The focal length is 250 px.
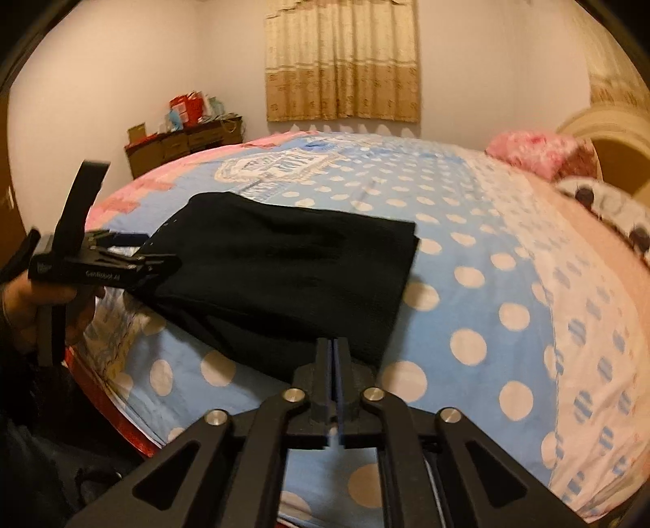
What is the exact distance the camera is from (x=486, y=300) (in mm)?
182

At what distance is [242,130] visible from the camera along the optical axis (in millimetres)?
2330

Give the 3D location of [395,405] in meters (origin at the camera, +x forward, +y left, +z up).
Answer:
(0.071, -0.022, -0.040)

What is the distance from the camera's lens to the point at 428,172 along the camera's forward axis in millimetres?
509

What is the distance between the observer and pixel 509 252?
0.760 ft

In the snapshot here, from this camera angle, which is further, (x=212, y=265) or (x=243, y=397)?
(x=212, y=265)

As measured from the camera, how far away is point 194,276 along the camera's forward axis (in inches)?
7.51

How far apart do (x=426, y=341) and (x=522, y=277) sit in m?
0.139

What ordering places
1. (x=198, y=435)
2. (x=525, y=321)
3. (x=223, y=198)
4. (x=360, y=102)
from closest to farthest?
(x=198, y=435), (x=525, y=321), (x=223, y=198), (x=360, y=102)

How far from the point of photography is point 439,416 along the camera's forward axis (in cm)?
6.5

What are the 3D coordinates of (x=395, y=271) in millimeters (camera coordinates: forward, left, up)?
(172, -48, 6)

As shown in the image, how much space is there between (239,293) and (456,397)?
16.4cm

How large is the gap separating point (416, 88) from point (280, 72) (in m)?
1.292

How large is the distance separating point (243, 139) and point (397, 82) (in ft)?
5.773

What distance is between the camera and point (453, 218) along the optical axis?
305mm

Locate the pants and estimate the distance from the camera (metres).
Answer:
(284, 264), 0.190 metres

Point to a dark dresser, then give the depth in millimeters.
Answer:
(183, 142), 1619 millimeters

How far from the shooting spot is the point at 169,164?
0.655m

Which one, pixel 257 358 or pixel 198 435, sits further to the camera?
pixel 257 358
